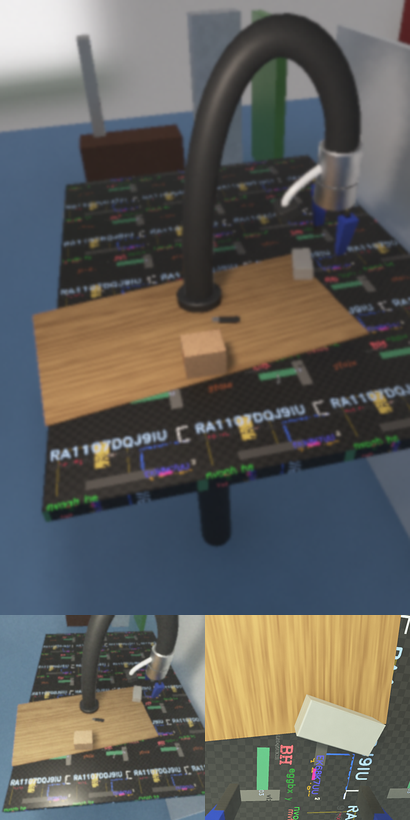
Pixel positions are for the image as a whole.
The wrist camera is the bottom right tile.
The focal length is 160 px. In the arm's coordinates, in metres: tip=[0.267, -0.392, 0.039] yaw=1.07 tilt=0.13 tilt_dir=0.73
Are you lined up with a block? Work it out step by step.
Block: at (337, 726)
Where the gripper would land: (291, 745)
Gap right in the image ≈ 0.044 m
Gap up in the image ≈ 0.034 m
Image right, in the arm's axes = (cos(yaw), sin(yaw)) = (cos(1.07), sin(1.07)) = (0.480, 0.877)
Image up, in the arm's axes = (-sin(yaw), cos(yaw)) = (-0.877, 0.480)
Move = gap right · image right + gap up · image up = 0.044 · (0.480, 0.877) + 0.034 · (-0.877, 0.480) = (-0.009, 0.055) m
Target = tip + move = (0.267, -0.392) + (-0.009, 0.055) = (0.258, -0.337) m
Length of the move = √((-0.009)² + 0.055²) = 0.056 m
Lined up (within 0.02 m)? 0.056 ≥ 0.02, so no
